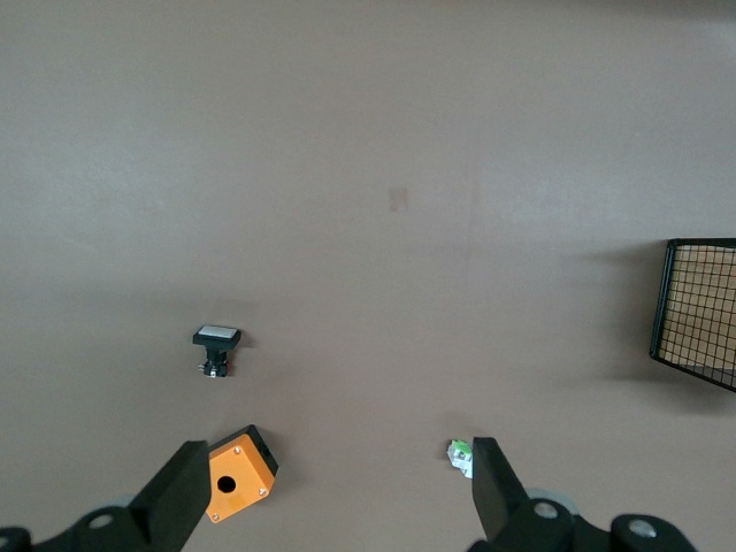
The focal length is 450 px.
**How far is the green white wrapper at pixel (461, 454) from me, looking through this camera (cm)? Just the number.**
55.2

**How far is the point at (136, 27) from me, looking through this camera (cm)? Just the number.**
53.0

**How far is the point at (31, 461) from me, looking through this camera (cm)? Just the number.**
58.0

**How far is the point at (278, 400) from me, looking through this camera (cm)? Just the number.**
57.6

**How far is the point at (452, 184) from me, looking through this camera (cm)? Just the number.**
55.3

**How far is the point at (76, 396) from me, looking through this camera (cm)? Just the number.**
57.2

